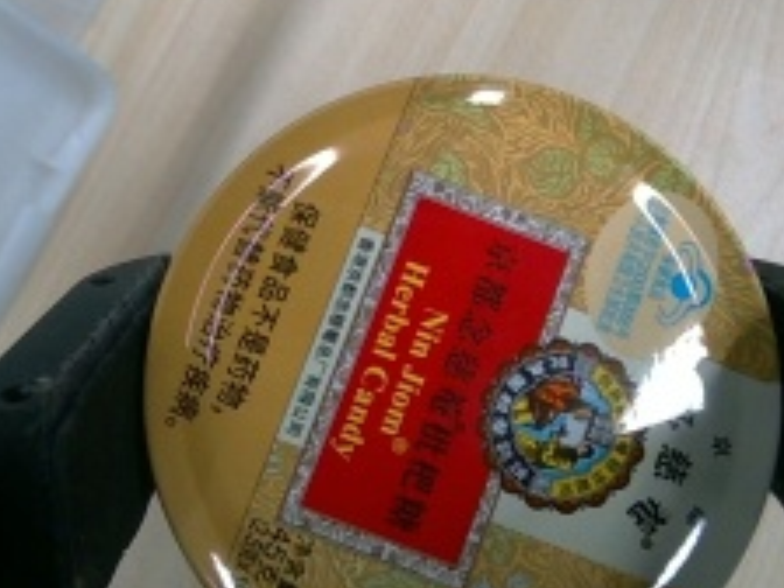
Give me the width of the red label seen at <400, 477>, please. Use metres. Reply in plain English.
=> My estimate is 0.014 metres.
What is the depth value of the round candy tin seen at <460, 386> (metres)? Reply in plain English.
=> Roughly 0.078 metres.
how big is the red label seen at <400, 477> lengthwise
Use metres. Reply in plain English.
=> I'd put the red label seen at <400, 477> at 0.034 metres.
